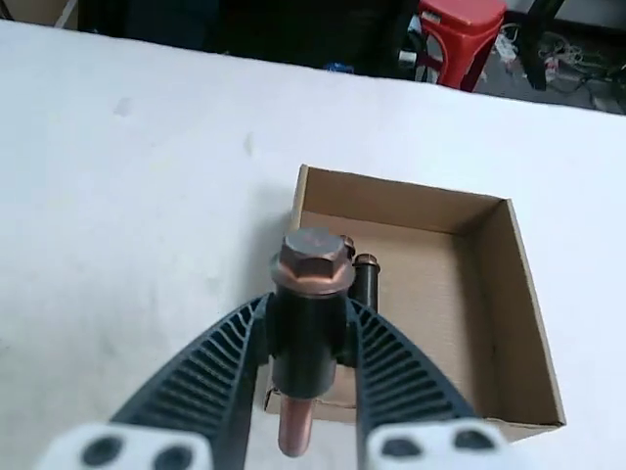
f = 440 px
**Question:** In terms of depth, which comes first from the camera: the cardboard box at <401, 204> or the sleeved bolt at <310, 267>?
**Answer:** The sleeved bolt

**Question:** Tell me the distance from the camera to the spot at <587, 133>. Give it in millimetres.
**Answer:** ~447 millimeters

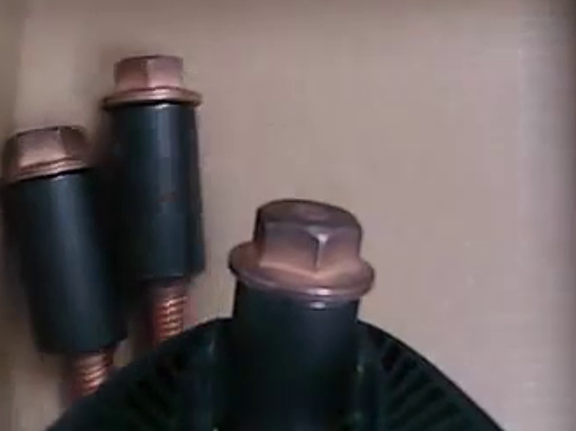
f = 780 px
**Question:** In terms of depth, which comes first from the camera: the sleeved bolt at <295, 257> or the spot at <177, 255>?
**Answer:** The sleeved bolt at <295, 257>

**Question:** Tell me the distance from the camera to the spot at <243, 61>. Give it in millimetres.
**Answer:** ~182 millimeters

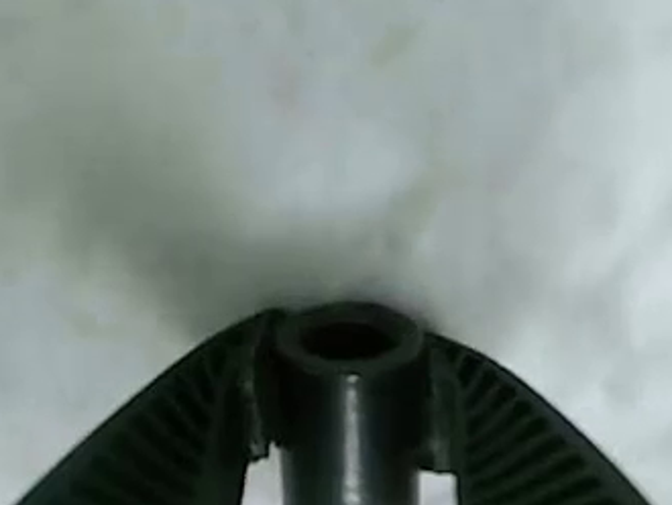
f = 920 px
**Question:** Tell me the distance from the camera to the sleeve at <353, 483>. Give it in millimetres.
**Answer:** ~110 millimeters

